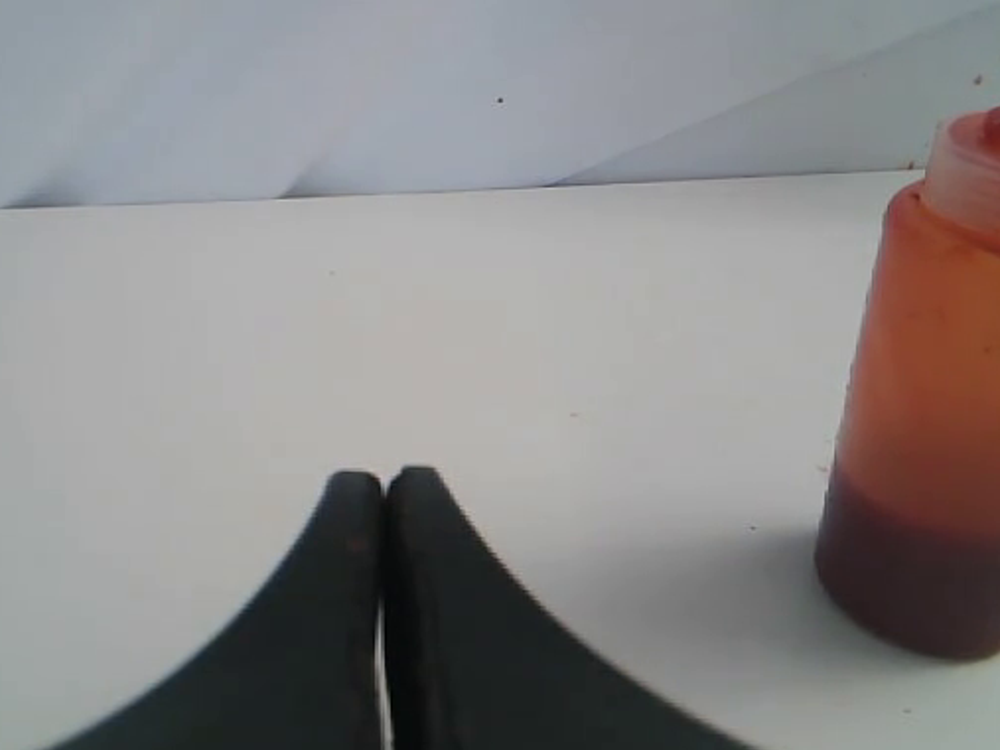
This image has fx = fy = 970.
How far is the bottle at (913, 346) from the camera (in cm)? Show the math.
Real size ≈ 15.3 cm
Edge pixels: (913, 182), (913, 650)
Apparent size = 650 - 182 = 468 px
Depth = focal length × real size / apparent size = 970 × 15.3 / 468 = 31.7 cm
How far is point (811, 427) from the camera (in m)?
0.439
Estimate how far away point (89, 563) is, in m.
0.389
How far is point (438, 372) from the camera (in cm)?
49.5
